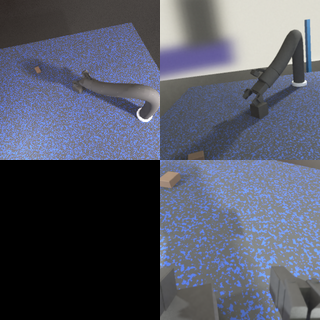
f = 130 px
Prompt: Up or down in my own frame, to aim at the block at <169, 179>?
Response: Up

Prompt: Need the left-right offset of the block at <169, 179> wrt the fingertips.
Response: Left: 5.8 in

Prompt: Going 7 in along the direction the fingers point: short of the block at <169, 179> still? Yes or no?
Response: Yes

